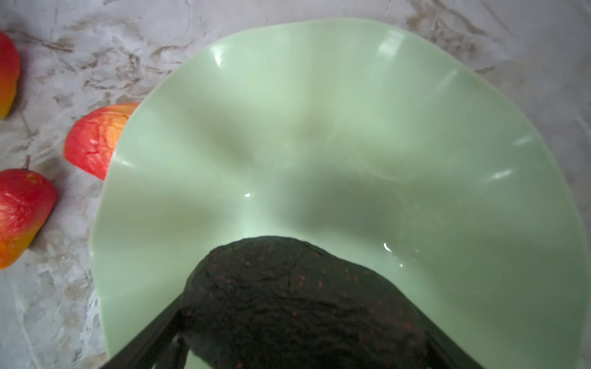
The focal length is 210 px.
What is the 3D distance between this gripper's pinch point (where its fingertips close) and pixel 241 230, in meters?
0.07

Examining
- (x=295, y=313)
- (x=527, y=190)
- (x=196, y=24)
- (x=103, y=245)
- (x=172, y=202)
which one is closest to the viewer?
(x=295, y=313)

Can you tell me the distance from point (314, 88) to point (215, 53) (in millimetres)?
51

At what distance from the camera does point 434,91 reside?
8.8cm

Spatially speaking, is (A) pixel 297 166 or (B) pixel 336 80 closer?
(B) pixel 336 80

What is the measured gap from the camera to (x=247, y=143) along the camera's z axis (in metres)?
0.13

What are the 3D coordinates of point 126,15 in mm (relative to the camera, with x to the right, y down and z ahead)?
(-135, -128, 169)

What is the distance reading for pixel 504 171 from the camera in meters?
0.09

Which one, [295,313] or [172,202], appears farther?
[172,202]

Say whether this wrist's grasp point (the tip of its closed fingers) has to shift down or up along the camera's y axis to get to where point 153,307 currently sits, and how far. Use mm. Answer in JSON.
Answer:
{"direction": "down", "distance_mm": 20}

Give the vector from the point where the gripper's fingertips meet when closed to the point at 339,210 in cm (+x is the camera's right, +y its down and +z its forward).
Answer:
(3.6, -3.2, 5.3)

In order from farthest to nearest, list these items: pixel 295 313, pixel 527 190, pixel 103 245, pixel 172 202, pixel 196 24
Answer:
pixel 196 24, pixel 172 202, pixel 103 245, pixel 527 190, pixel 295 313

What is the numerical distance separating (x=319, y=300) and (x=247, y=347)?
23 millimetres

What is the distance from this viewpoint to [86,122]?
0.12 meters

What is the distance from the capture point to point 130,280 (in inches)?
4.60

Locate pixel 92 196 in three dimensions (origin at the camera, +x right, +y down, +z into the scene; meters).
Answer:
(-0.174, 0.012, 0.181)

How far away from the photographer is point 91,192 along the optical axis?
18.1cm

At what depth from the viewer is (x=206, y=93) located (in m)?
0.11

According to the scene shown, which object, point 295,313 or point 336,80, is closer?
point 295,313

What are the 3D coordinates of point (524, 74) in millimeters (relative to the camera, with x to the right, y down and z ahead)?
(150, -65, 132)

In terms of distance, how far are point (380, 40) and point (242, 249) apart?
9.7 cm

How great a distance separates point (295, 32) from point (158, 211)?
0.12 meters

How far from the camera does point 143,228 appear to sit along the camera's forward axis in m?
0.12

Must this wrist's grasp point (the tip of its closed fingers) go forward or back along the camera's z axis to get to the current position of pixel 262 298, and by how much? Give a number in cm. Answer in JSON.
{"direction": "back", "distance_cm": 3.3}

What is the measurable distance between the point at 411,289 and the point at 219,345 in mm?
125

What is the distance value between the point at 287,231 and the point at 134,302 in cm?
9.9

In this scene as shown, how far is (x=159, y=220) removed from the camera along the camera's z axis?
0.12 metres
